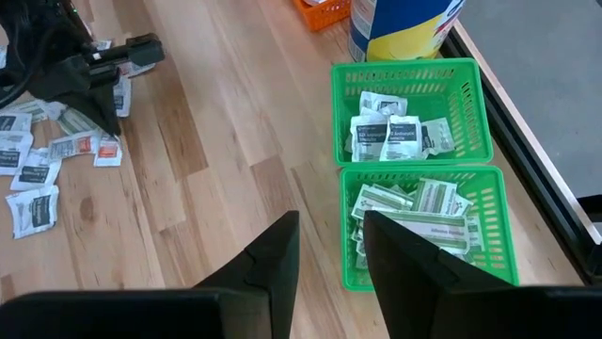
The gripper is, relative to the white printed packet at pixel (x=32, y=203) in this image, on the right.
The sideways direction that takes the gripper away from the white antiseptic packet at pixel (x=369, y=123) is left.
The white antiseptic packet at pixel (x=369, y=123) is the target; the vertical direction the white printed packet at pixel (x=32, y=203) needs to travel in the image is up.
